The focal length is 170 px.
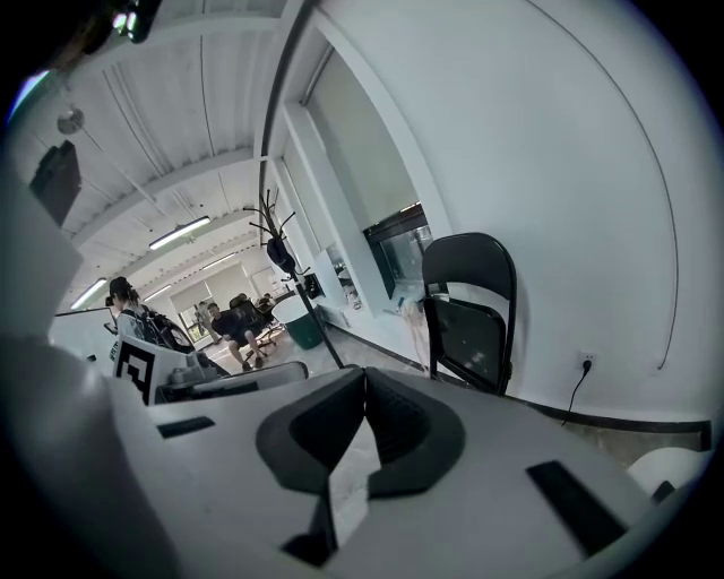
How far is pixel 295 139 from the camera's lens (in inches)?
46.04

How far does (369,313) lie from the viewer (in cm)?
152.5

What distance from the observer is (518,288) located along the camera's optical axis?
52.4 centimetres

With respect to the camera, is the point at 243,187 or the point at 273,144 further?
the point at 243,187

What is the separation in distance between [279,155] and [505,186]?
100.94 inches

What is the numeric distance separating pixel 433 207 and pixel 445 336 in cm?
63.4

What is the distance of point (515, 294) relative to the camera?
0.414 metres

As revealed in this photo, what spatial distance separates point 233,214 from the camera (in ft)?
10.706

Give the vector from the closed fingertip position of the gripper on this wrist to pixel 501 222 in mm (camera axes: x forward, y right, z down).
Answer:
(377, 491, -278)

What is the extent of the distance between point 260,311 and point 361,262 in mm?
3119

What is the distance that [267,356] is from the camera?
2.720 meters

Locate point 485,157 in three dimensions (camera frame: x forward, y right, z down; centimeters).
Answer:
(41.9, 40.9, -42.9)

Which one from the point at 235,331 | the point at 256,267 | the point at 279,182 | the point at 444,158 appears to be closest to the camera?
the point at 444,158

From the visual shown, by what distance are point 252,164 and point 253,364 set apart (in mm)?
3244

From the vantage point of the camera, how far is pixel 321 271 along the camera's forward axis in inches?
87.10

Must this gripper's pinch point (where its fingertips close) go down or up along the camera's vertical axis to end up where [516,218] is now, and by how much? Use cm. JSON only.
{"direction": "up", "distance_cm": 27.9}

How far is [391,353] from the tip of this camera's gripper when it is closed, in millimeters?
1577

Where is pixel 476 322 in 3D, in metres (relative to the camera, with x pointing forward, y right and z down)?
(0.565, 0.423, 0.135)

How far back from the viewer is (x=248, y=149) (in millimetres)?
1715

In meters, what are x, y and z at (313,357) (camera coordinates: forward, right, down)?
(2.136, -0.649, 0.947)

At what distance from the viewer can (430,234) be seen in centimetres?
110.2

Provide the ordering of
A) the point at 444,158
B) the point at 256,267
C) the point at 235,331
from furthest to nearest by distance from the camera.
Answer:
the point at 256,267 → the point at 235,331 → the point at 444,158

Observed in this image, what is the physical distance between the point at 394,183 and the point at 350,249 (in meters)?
0.618

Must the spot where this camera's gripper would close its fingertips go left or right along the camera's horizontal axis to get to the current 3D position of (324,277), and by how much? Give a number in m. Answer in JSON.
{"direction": "left", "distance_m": 0.505}

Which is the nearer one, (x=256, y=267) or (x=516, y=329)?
(x=516, y=329)

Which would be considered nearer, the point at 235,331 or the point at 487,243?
the point at 487,243

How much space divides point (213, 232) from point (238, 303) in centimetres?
199.5
